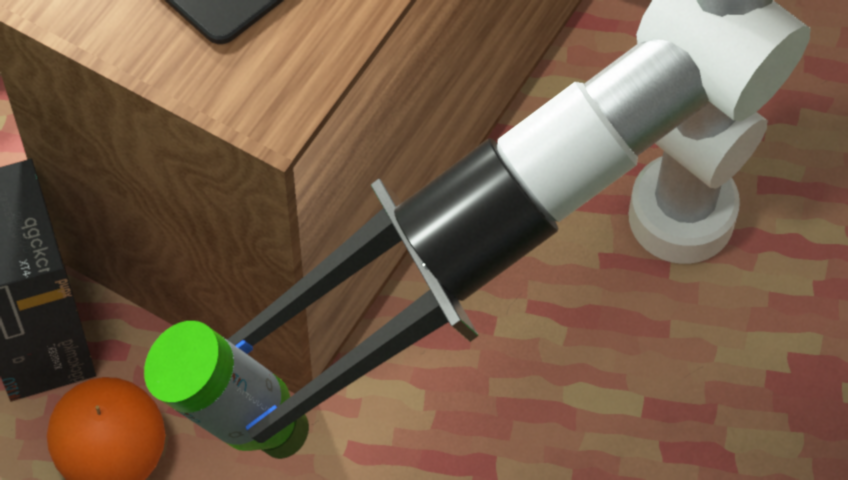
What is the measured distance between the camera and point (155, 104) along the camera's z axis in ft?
3.974

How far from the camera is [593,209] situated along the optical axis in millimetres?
1539

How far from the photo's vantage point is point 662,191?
148.0 centimetres

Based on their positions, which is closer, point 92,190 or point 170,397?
point 170,397

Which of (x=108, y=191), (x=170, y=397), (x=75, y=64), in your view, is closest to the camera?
(x=170, y=397)

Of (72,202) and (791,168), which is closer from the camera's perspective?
(72,202)

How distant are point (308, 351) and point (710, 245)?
0.305m

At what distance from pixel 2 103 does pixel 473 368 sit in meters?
0.416

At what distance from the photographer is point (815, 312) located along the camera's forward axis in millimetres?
1500

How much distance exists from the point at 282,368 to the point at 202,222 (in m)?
0.167

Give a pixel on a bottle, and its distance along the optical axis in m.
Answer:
[219, 388], 1.052 m

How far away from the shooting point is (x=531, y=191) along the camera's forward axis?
41.11 inches

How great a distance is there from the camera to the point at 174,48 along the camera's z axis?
122.9 cm

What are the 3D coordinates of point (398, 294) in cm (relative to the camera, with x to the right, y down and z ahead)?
(-1.8, 3.9, 150.4)

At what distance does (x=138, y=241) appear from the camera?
139.8 cm

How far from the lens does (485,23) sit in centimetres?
160.7

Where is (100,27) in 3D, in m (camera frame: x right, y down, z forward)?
(-0.191, -0.126, 1.236)

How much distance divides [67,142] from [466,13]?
0.400 meters
